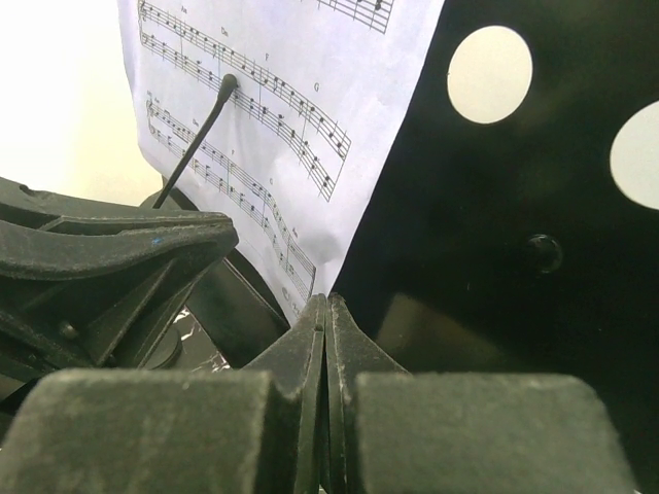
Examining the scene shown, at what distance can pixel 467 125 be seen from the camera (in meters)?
0.109

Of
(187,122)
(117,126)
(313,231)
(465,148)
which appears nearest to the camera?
(465,148)

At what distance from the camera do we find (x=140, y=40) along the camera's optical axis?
0.215 metres

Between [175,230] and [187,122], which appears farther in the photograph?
[187,122]

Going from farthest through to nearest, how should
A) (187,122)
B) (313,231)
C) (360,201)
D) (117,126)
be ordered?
(117,126) > (187,122) > (313,231) > (360,201)

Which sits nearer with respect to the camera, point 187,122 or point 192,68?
point 192,68

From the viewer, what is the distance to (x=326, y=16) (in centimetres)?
12.3

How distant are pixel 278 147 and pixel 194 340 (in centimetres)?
58.5

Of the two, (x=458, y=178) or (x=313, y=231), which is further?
(x=313, y=231)

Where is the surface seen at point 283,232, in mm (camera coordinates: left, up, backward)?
(20, 8, -176)

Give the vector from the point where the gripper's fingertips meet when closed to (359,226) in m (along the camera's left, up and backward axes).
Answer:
(-0.012, 0.029, 0.000)

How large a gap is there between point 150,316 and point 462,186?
12.4 cm

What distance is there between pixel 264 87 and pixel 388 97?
0.220ft

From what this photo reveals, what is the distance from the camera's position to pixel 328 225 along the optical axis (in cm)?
14.8

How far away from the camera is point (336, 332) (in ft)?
0.340

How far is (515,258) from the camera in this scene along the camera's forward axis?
0.375 feet

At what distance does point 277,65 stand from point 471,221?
9.1 centimetres

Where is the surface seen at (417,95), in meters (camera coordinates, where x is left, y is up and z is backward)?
(-0.025, 0.044, -0.113)

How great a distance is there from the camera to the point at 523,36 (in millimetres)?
92

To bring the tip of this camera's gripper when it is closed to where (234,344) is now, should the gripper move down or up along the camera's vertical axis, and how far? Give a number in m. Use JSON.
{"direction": "down", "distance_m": 0.029}

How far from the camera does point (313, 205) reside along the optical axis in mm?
153

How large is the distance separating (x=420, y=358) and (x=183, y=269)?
100 mm

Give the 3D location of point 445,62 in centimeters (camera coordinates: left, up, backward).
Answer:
(-3.0, 4.9, -10.5)

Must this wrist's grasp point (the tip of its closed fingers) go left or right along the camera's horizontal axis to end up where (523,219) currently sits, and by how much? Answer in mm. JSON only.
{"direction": "right", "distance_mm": 54}

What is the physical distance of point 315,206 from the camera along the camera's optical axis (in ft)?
0.499

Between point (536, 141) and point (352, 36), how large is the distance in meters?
0.060

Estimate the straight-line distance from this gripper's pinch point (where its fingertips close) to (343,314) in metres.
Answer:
0.028
